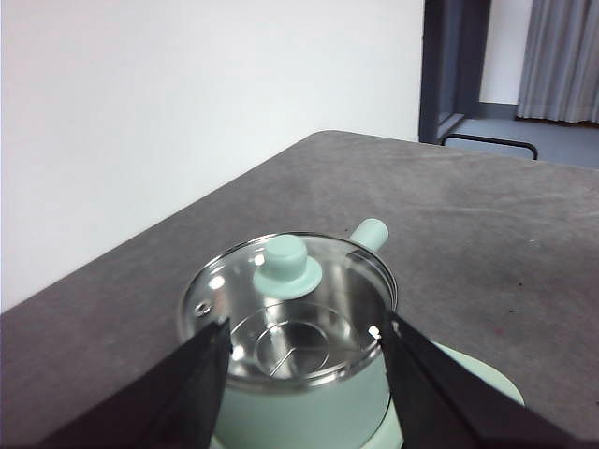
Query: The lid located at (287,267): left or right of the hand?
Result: left
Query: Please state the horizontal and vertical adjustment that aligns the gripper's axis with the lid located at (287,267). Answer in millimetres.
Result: 14 millimeters to the left / 56 millimeters down
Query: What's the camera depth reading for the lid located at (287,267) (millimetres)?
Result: 287 millimeters
